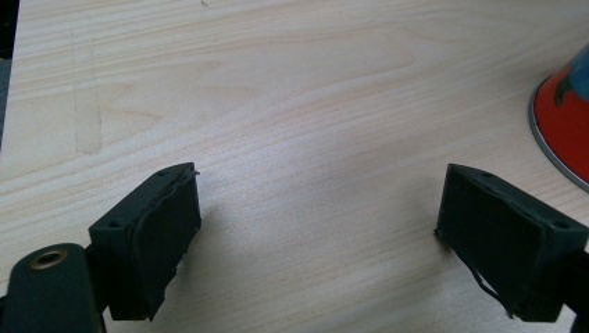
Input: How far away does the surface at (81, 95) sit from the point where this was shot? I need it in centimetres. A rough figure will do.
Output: Roughly 13 cm.
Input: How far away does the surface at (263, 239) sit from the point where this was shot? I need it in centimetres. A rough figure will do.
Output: Roughly 10 cm.
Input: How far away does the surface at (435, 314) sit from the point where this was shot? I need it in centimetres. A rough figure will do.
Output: Roughly 9 cm.
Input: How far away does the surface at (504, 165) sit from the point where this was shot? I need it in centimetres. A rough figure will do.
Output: Roughly 11 cm.
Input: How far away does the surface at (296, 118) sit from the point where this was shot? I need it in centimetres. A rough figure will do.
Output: Roughly 12 cm.
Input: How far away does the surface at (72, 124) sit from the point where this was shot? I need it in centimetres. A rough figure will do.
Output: Roughly 12 cm.
